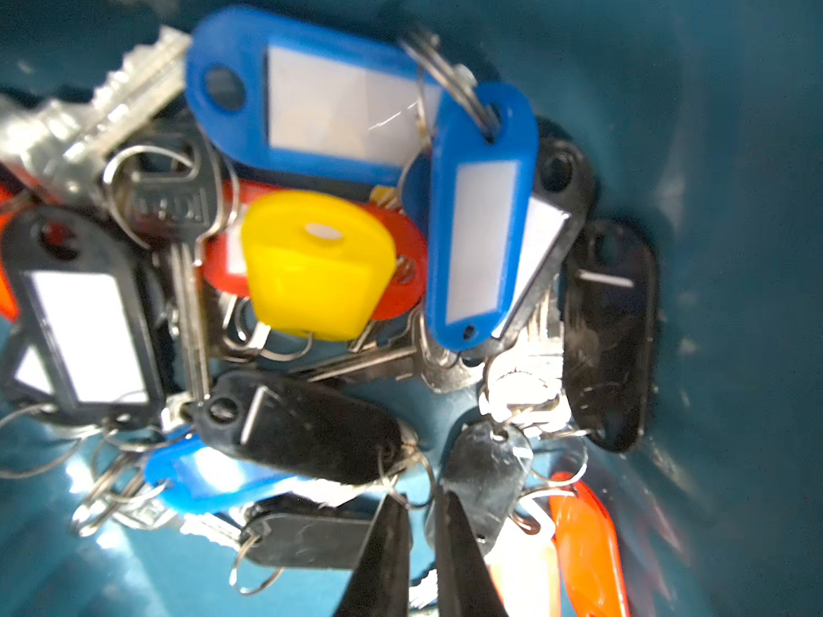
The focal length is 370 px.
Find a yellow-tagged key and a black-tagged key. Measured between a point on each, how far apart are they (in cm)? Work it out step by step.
Yellow-tagged key: pixel (316, 245), depth ≈ 6.4 cm
Black-tagged key: pixel (279, 422), depth ≈ 8.3 cm
Offset in the image plane ≈ 3.7 cm
Depth offset = 8.3 - 6.4 = 1.9 cm
Distance = sqrt(offset in the image plane^2 + depth offset^2) = sqrt(3.7^2 + 1.9^2) = 4.2 cm
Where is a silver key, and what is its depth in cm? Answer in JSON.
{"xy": [173, 204], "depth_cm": 7.0}
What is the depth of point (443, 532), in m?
0.08
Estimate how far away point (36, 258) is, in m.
0.07
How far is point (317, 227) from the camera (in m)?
0.06
